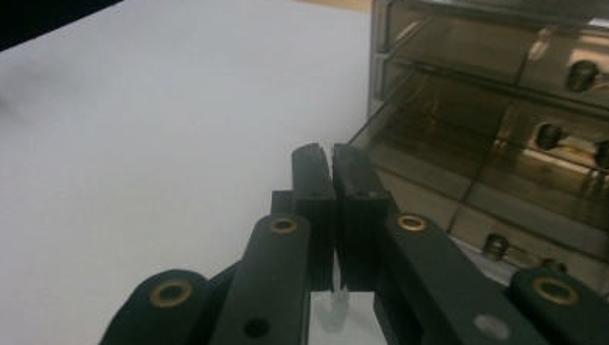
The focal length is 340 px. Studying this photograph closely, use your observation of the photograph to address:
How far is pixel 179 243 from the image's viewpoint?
0.21 metres

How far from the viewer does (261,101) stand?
30.6 centimetres

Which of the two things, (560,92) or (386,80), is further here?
(386,80)

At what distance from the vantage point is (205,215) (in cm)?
22.2

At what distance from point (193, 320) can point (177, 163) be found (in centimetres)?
22.4

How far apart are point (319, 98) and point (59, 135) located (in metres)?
0.23

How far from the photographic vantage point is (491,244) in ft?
0.55

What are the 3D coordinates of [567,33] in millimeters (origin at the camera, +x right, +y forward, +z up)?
(111, 142, 58)

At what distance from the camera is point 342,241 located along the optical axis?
0.270 feet

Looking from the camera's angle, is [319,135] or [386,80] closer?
[386,80]

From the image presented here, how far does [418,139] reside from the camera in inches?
9.68

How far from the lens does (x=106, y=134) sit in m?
0.29

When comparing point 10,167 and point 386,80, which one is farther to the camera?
point 10,167

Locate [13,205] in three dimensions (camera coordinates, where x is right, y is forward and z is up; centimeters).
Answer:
(-21.3, 24.3, -2.4)

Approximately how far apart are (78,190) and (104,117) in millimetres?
93

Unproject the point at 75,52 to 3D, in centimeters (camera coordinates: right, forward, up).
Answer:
(-28.9, 42.1, 15.2)

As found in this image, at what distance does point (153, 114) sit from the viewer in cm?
30.8

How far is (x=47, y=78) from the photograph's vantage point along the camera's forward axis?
0.38m

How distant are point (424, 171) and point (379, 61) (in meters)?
0.08

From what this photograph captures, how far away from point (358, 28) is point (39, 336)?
39.0 centimetres

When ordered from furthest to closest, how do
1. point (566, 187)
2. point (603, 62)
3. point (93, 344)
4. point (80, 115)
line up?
point (80, 115), point (566, 187), point (93, 344), point (603, 62)

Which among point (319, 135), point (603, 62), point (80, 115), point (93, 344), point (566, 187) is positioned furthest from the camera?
point (80, 115)

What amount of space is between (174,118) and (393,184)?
7.80 inches
